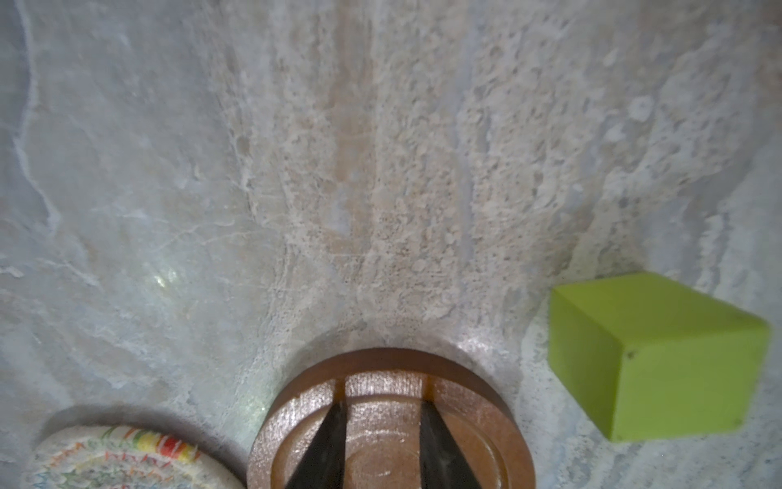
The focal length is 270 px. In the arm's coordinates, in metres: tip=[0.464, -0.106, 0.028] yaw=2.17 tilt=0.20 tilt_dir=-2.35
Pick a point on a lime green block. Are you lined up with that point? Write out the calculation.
Lime green block: at (655, 352)
Spot straight below the gripper: (380, 413)
Gap right in the image ≈ 0.065 m
Gap up in the image ≈ 0.038 m
Image right, in the arm's axes = (cos(yaw), sin(yaw)) = (cos(2.17), sin(2.17)) = (-0.564, 0.826)
Image up, in the arm's axes = (-sin(yaw), cos(yaw)) = (-0.826, -0.564)
Move = gap right × image right + gap up × image up = 0.065 × (-0.564, 0.826) + 0.038 × (-0.826, -0.564) = (-0.068, 0.032) m
Goal = tip + move = (0.464, -0.106) + (-0.068, 0.032) = (0.396, -0.074) m
Distance to move = √((-0.068)² + 0.032²) = 0.075 m
Lined up (within 0.02 m)? 0.075 ≥ 0.02, so no
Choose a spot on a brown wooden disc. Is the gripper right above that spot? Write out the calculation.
Brown wooden disc: at (384, 379)
Spot straight below the gripper: (380, 413)
Gap right in the image ≈ 0.001 m
Gap up in the image ≈ 0.014 m
Image right, in the arm's axes = (cos(yaw), sin(yaw)) = (cos(2.17), sin(2.17)) = (-0.564, 0.826)
Image up, in the arm's axes = (-sin(yaw), cos(yaw)) = (-0.826, -0.564)
Move = gap right × image right + gap up × image up = 0.001 × (-0.564, 0.826) + 0.014 × (-0.826, -0.564) = (-0.012, -0.007) m
Goal = tip + move = (0.464, -0.106) + (-0.012, -0.007) = (0.452, -0.113) m
Distance to move = √((-0.012)² + (-0.007)²) = 0.014 m
Lined up (within 0.02 m)? 0.014 < 0.02, so yes
